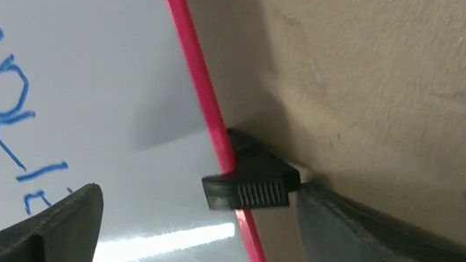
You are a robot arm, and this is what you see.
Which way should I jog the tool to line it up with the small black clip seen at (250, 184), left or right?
right
